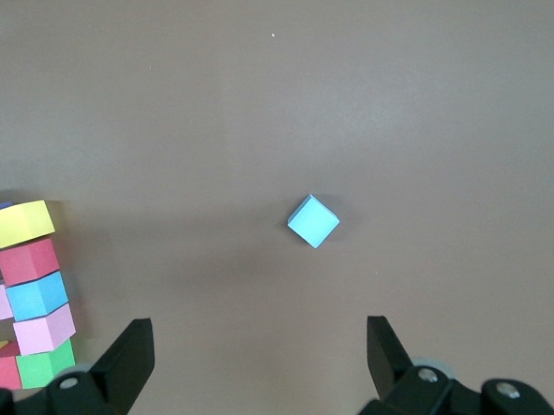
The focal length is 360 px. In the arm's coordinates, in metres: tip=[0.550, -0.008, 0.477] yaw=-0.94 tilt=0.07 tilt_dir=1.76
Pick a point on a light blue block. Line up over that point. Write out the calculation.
Light blue block: at (312, 220)
Going straight down, the gripper lands at: (293, 201)
Gap right in the picture ≈ 0.032 m
Gap up in the picture ≈ -0.024 m
Picture right, in the arm's axes = (cos(yaw), sin(yaw)) = (cos(-0.94), sin(-0.94)) = (0.590, -0.808)
Picture up, in the arm's axes = (-sin(yaw), cos(yaw)) = (0.808, 0.590)
Move = gap right * picture right + gap up * picture up = 0.032 * (0.590, -0.808) + (-0.024) * (0.808, 0.590) = (-0.001, -0.040) m
Goal = tip + move = (0.550, -0.008) + (-0.001, -0.040) = (0.549, -0.048) m
Distance to move = sqrt((-0.001)^2 + (-0.040)^2) = 0.040 m
Lined up to begin with (within 0.02 m)? 0.040 >= 0.02, so no
